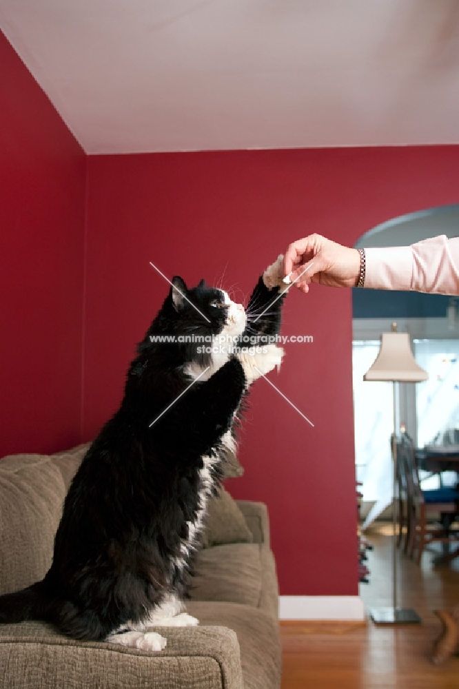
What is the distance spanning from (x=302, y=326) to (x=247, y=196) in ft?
2.99

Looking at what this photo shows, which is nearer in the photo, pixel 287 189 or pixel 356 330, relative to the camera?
pixel 287 189

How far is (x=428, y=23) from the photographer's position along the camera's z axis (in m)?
2.48

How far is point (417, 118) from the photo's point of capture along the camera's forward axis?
11.2 ft

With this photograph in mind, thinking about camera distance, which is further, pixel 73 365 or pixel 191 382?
pixel 73 365

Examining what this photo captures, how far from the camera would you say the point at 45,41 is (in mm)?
2578

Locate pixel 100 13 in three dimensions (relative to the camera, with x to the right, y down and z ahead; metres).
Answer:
(-0.51, -1.32, 2.38)

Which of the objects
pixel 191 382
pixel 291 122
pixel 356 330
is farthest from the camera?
pixel 356 330

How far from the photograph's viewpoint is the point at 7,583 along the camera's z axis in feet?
4.99

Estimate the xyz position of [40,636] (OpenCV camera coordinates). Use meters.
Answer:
(-0.35, 0.54, 1.10)

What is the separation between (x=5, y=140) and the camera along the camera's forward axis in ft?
8.25

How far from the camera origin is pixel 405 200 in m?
3.78

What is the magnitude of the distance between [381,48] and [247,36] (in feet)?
1.99

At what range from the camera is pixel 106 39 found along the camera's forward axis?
8.43 feet

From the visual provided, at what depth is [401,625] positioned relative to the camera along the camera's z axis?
3373 millimetres

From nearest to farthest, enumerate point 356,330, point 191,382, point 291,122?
point 191,382 < point 291,122 < point 356,330

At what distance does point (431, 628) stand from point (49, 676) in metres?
2.85

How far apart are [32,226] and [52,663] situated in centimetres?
222

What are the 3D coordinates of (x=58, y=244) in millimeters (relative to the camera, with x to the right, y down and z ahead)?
(-942, -548, 3287)

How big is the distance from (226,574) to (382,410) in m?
4.26

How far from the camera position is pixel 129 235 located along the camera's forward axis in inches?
151

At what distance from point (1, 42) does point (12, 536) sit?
2022 millimetres

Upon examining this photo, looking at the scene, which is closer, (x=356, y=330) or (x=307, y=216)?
(x=307, y=216)
